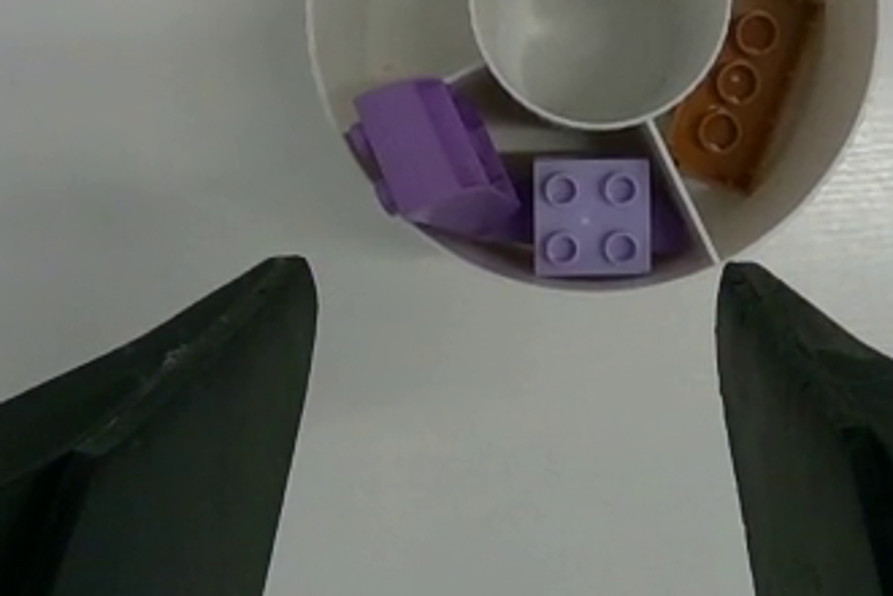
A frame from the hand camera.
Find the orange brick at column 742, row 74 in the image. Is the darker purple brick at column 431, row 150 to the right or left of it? Left.
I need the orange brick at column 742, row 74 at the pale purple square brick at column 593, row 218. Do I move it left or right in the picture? Left.
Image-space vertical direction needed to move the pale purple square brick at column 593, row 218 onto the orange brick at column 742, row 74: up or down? Up.
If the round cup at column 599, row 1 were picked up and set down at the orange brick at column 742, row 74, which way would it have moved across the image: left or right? Right.
